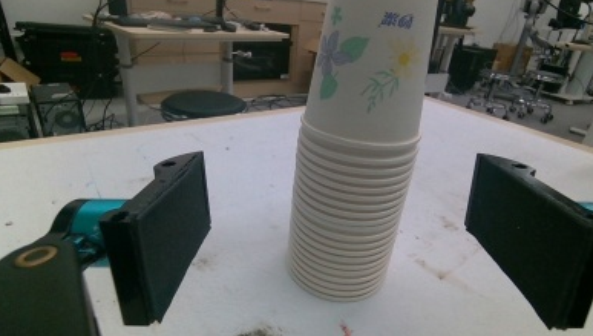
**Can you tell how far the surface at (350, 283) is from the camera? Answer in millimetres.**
208

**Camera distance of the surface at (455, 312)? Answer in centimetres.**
21

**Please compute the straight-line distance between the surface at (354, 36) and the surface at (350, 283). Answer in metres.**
0.14

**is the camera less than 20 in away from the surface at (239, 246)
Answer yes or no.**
Yes

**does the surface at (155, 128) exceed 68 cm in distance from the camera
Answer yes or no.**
No

